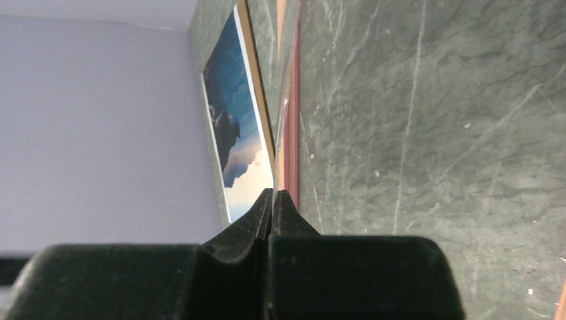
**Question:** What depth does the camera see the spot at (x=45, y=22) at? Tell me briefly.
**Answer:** Close to 69.9 centimetres.

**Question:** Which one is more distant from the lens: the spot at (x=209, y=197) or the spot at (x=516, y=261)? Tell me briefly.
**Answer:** The spot at (x=209, y=197) is the more distant one.

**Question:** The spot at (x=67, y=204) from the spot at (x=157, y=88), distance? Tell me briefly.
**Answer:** roughly 36.6 centimetres

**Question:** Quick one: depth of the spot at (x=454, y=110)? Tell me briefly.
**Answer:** 21.3 centimetres, roughly.

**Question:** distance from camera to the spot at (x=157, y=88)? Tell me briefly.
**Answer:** Roughly 80.5 centimetres from the viewpoint.

